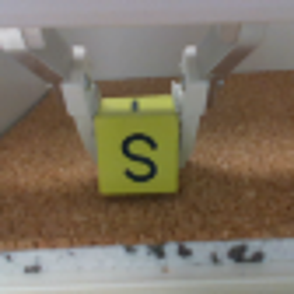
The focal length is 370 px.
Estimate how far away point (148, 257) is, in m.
0.138
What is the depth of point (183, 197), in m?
0.164
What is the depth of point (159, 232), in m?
0.142
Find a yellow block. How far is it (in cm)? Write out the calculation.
Location: (138, 138)
Edges: (100, 147), (177, 142)
Size in pixels = √((177 - 100)² + (147 - 142)²) = 77 px
Physical size ≈ 3.4 cm
Depth = focal length · physical size / size in pixels = 370 · 3.4 / 77 = 16.3 cm
